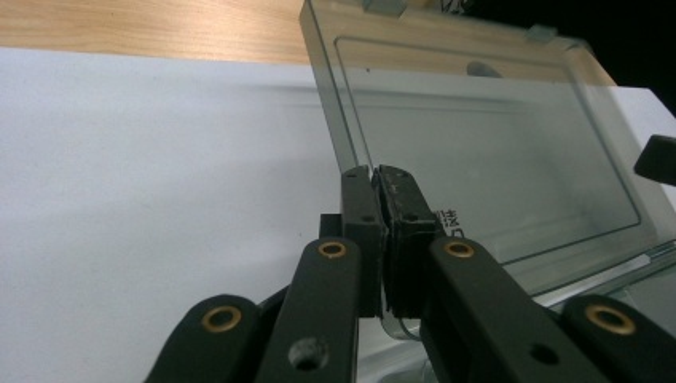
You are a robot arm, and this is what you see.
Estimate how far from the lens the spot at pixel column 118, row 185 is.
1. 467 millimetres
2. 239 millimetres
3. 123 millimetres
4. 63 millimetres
3
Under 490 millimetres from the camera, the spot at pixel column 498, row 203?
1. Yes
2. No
1
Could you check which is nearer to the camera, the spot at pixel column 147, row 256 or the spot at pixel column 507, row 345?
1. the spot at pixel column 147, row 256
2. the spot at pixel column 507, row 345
2
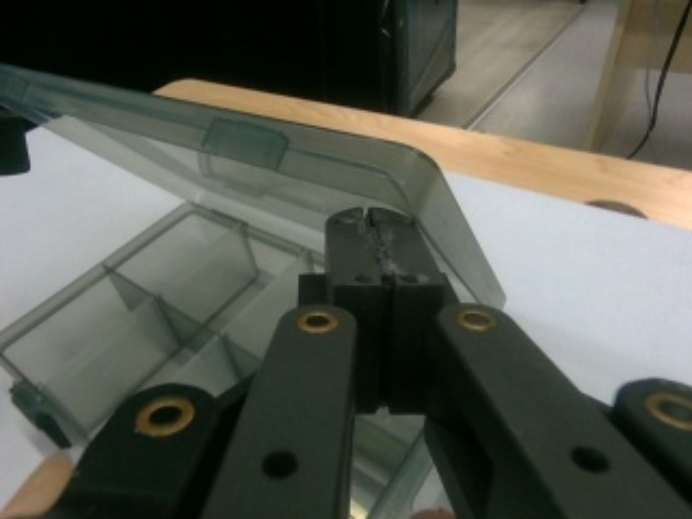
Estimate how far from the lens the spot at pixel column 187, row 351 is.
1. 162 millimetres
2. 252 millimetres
2
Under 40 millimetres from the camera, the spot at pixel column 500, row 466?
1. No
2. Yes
1
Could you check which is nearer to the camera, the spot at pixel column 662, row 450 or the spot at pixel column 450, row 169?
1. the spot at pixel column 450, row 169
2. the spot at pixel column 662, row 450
2
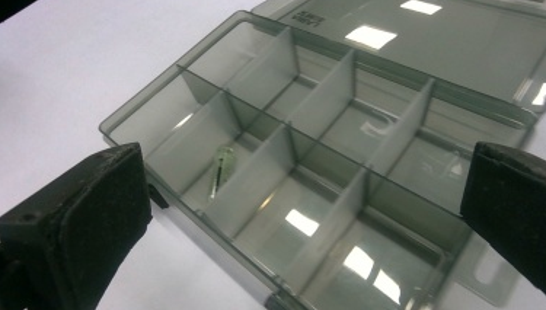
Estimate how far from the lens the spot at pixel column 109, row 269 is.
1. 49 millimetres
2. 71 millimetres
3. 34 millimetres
2
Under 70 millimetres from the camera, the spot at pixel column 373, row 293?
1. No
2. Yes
1
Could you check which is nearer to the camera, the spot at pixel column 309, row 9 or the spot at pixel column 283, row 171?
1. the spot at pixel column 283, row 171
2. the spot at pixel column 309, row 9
1
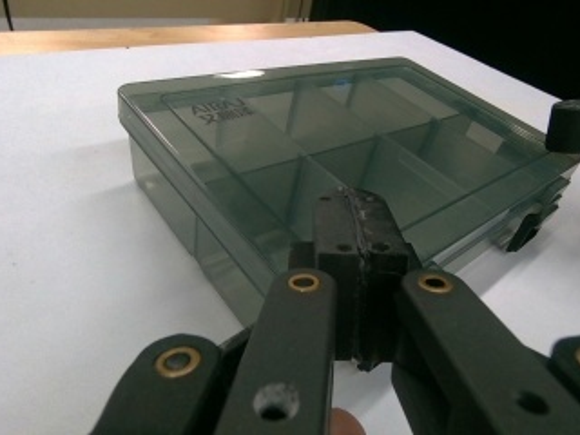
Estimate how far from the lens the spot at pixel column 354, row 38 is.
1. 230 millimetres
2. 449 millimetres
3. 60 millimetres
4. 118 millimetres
2
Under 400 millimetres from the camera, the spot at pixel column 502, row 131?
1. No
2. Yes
2
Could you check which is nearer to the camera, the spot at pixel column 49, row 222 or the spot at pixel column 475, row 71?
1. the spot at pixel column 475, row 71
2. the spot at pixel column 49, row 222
2
